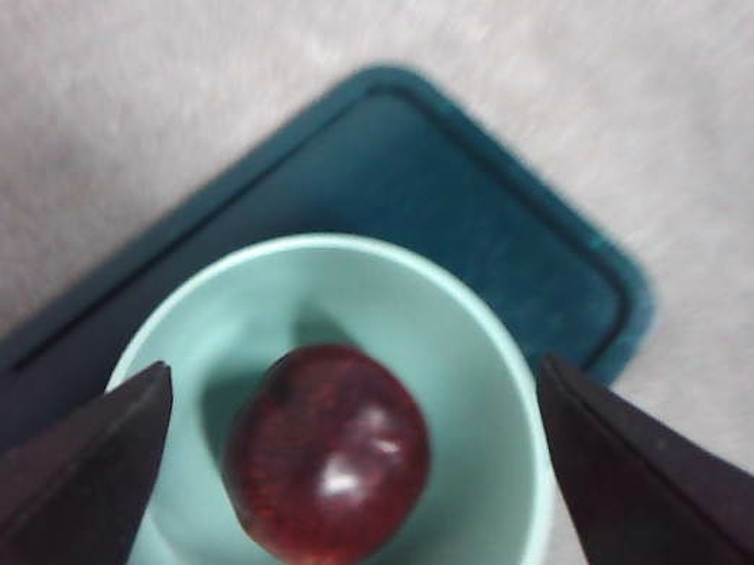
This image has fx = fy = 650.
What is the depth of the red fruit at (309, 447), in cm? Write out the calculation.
True span ≈ 5.4 cm
Opposite edges: (246, 405), (407, 513)
Span in pixels = √((407 - 246)² + (513 - 405)²) = 194 px
Distance = focal length · true span / span in pixels = 650 · 5.4 / 194 = 18.1 cm
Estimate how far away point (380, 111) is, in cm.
28.6
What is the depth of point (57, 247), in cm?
24.4
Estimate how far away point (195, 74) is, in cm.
28.3
